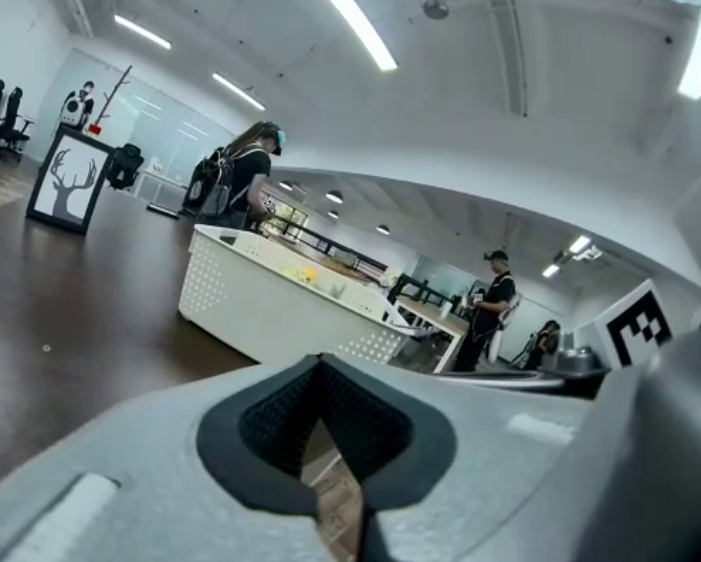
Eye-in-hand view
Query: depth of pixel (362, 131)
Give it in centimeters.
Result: 318.0 centimeters.
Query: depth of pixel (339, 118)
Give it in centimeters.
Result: 347.4 centimeters.
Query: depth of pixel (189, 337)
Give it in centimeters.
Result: 25.8 centimeters.
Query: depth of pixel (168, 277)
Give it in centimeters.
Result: 34.9 centimeters.
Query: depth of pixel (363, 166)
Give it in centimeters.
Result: 314.4 centimeters.
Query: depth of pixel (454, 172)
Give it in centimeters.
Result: 240.0 centimeters.
